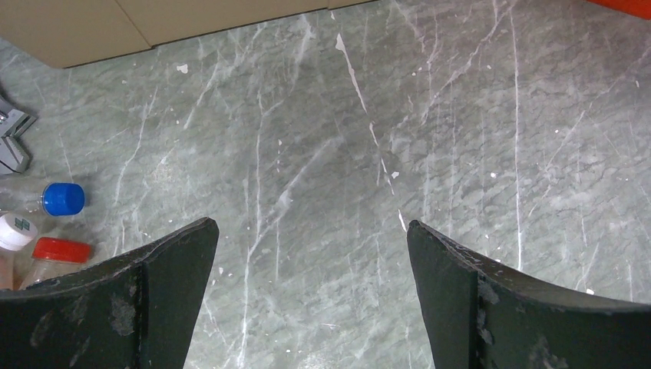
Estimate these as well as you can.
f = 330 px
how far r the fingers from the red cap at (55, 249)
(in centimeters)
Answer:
Approximately 27.2 centimeters.
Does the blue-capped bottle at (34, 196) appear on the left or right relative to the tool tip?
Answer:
Left.
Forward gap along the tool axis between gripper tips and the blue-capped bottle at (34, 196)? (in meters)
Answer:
Approximately 0.107 meters.
